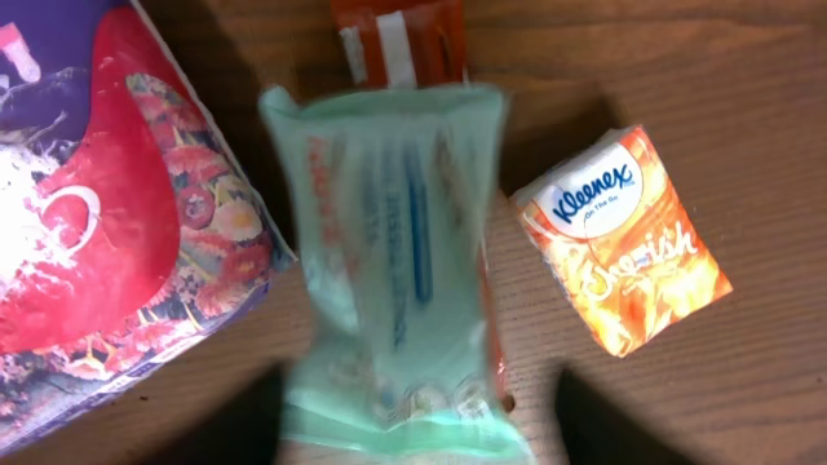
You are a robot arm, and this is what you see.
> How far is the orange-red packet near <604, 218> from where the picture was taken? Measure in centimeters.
14.7 centimeters
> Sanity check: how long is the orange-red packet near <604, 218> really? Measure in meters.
0.074 meters
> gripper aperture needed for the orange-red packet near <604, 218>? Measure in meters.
0.049 meters
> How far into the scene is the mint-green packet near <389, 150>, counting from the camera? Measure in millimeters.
127 millimeters
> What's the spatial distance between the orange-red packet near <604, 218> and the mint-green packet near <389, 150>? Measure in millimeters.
79 millimeters
